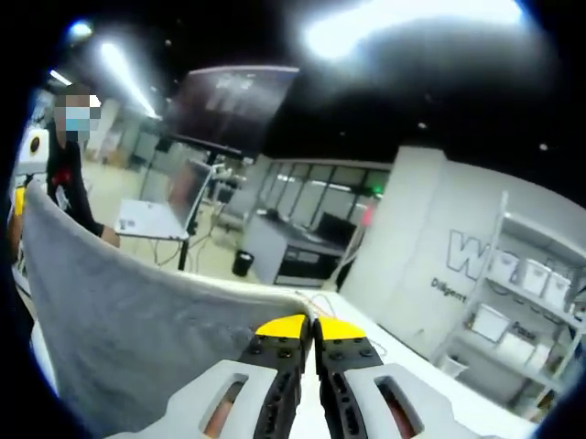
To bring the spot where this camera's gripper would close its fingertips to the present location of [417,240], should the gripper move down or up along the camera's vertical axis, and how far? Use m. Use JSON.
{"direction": "down", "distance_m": 0.105}

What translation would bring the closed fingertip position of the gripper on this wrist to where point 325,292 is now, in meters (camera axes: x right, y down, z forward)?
(0.098, 0.284, 0.863)

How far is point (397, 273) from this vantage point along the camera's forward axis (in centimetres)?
221.1

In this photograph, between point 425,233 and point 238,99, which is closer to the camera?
point 238,99

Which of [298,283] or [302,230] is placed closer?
[298,283]

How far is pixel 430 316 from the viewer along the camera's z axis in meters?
1.833

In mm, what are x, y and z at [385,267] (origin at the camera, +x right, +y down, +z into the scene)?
(1053, 512, 2347)

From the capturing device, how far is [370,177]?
3.784 metres

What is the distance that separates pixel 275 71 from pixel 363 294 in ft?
8.580

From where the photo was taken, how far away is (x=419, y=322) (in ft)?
6.280

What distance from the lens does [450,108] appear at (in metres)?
1.307

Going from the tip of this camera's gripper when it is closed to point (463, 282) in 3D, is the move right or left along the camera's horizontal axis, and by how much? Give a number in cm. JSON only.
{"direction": "right", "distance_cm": 183.7}

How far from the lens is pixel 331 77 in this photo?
6.171ft

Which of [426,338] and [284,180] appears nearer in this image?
[426,338]

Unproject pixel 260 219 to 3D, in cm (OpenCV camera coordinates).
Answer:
(-64.1, -13.2, 277.5)

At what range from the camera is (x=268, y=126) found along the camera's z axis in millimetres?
495

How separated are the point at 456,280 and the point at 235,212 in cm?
364.5

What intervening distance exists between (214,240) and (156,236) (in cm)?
298.3

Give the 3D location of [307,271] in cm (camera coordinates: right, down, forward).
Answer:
(3.2, 57.1, 254.4)

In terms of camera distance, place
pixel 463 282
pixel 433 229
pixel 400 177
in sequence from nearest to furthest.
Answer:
pixel 463 282, pixel 433 229, pixel 400 177

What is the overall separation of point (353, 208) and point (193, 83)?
145.82 inches

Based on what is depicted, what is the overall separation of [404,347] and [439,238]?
193.1 cm

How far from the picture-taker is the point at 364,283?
2517 millimetres

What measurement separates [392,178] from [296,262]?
5.942 feet

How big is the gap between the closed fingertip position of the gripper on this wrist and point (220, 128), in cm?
62.5

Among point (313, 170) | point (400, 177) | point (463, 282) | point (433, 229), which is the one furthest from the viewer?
point (313, 170)

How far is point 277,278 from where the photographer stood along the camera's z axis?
7.718 ft
